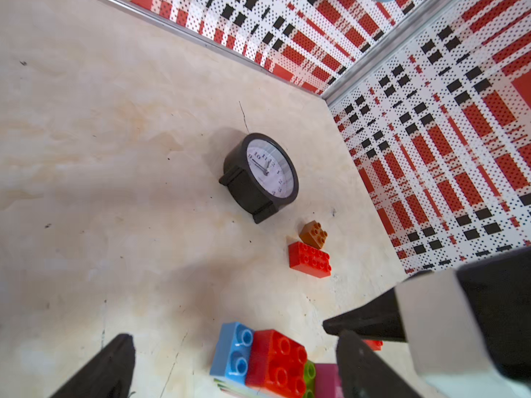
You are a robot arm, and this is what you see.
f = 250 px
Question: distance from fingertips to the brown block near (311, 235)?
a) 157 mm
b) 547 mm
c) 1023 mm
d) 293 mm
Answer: d)

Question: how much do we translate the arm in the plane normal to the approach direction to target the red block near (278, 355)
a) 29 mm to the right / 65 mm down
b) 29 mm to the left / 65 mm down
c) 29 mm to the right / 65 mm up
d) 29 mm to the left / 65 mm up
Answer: a)

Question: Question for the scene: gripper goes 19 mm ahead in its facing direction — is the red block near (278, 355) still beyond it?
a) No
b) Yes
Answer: b)

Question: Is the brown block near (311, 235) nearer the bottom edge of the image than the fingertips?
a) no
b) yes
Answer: a)

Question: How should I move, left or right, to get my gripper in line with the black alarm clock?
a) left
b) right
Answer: b)

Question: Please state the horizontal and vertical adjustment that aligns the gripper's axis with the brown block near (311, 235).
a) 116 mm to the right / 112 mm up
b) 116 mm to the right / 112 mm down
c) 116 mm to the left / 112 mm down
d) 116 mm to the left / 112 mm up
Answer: b)

